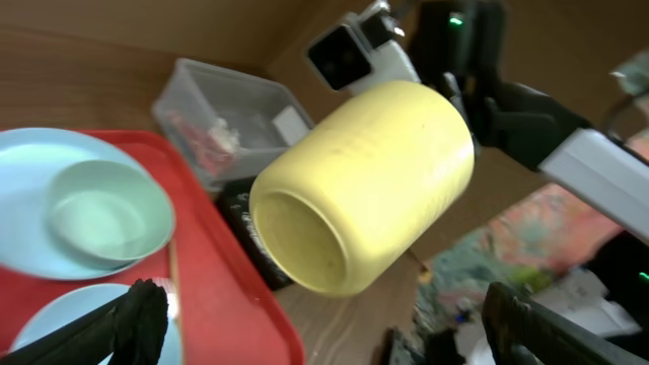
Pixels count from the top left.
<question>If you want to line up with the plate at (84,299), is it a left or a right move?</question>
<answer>Left</answer>
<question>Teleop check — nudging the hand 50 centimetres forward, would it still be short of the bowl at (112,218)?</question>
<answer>Nope</answer>
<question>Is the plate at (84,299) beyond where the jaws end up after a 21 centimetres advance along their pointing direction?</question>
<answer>Nope</answer>
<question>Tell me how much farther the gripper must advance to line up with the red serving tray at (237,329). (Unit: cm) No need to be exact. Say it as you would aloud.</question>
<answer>Twenty-two centimetres</answer>
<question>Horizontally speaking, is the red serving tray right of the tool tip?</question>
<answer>Nope</answer>
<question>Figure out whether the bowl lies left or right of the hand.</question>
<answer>Left</answer>
